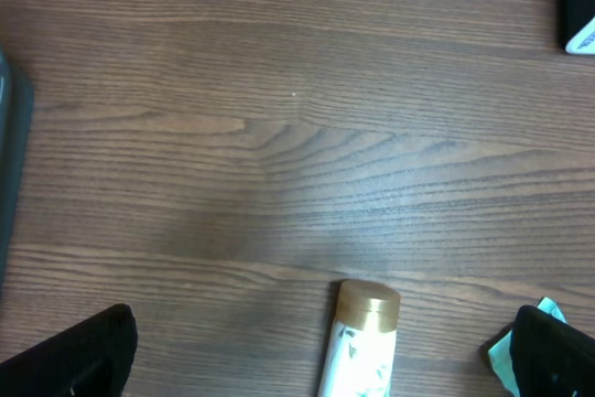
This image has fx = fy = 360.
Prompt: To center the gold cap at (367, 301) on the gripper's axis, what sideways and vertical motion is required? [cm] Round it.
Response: 4 cm right, 11 cm down

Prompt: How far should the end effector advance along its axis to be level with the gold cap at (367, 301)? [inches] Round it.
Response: 5 in

